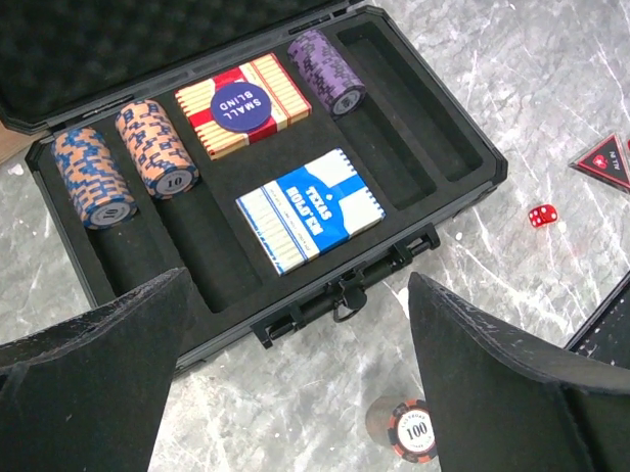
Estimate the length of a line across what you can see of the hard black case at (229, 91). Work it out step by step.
Physical size ≈ 32.7 cm
Edge pixels: (44, 197), (375, 8)
Size in the image = sqrt((375 - 44)^2 + (197 - 8)^2) = 381 px
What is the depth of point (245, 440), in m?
0.340
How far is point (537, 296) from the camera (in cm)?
40.0
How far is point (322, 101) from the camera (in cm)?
36.7
